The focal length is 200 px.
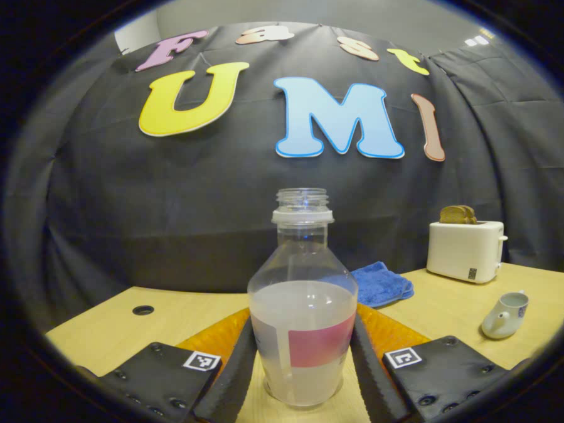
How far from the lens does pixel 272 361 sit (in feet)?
0.291

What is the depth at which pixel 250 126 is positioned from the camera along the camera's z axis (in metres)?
0.486

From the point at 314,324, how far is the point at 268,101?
1.934ft

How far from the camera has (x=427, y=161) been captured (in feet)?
1.750

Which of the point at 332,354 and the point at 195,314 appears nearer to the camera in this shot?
the point at 332,354

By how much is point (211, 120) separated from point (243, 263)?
446mm

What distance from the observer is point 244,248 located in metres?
0.483

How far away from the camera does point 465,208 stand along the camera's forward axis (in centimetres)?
37.2

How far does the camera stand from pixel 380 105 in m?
0.512

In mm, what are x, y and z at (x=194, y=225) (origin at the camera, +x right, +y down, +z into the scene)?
(-220, 39, 469)

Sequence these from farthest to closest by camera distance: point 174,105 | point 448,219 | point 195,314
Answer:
1. point 174,105
2. point 448,219
3. point 195,314

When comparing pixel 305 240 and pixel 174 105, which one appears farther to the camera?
pixel 174 105

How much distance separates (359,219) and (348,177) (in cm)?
13.2

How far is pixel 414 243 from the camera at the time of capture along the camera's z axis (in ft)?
1.703

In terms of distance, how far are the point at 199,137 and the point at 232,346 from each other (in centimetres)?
53.9

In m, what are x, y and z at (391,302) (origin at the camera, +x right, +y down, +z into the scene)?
(0.241, 0.232, 0.356)

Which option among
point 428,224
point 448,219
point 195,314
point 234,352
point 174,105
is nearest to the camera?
point 234,352

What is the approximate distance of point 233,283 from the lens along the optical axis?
488 mm

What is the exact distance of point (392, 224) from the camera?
509 millimetres

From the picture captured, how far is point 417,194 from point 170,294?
82.0 cm

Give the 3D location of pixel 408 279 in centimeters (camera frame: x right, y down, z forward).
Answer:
(36.4, 22.3, 46.4)

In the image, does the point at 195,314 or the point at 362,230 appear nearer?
the point at 195,314

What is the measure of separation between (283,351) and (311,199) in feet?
0.312
